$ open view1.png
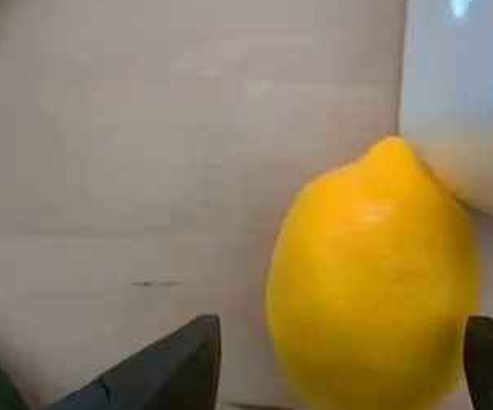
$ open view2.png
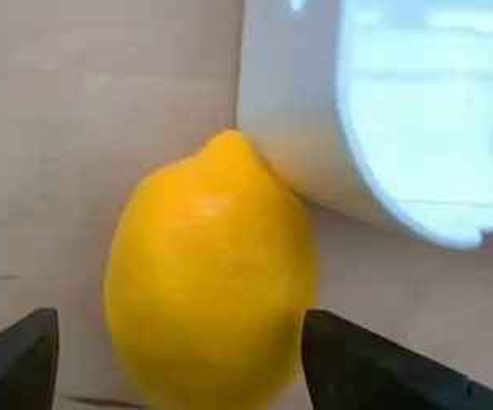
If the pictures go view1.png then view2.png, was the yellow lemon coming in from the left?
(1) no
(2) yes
(1) no
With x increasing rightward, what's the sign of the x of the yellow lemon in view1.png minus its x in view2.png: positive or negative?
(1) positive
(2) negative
(1) positive
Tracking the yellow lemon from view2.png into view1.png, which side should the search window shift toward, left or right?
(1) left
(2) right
(2) right
